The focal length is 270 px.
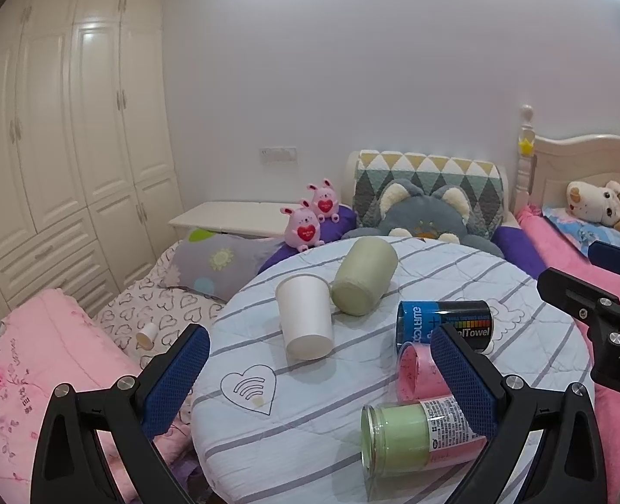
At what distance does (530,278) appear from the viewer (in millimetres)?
372

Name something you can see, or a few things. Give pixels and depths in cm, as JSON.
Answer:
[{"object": "round tabletop", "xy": [306, 453], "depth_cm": 19.1}, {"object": "green mug", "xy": [363, 282], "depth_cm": 33.3}, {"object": "white paper cup", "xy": [304, 317], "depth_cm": 28.8}]

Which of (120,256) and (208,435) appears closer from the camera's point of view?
(208,435)

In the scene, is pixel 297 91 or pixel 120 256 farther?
pixel 120 256

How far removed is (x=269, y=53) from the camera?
115.0cm

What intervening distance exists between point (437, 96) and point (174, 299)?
151.7 cm

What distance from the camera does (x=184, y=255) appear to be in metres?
1.215

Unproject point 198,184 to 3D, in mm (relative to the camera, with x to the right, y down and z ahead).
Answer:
(-818, -491, 1794)

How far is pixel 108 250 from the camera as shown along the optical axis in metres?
1.402

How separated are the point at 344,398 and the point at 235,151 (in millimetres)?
1592

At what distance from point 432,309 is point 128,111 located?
2016 millimetres

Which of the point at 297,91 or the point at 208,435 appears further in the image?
the point at 297,91

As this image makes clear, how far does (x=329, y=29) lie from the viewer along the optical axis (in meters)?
0.976

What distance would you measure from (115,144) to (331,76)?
1413mm

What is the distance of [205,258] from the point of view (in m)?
1.158

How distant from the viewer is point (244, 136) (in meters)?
1.465

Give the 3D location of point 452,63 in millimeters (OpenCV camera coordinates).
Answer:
(631, -843, 840)

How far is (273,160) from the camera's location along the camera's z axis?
146.5cm
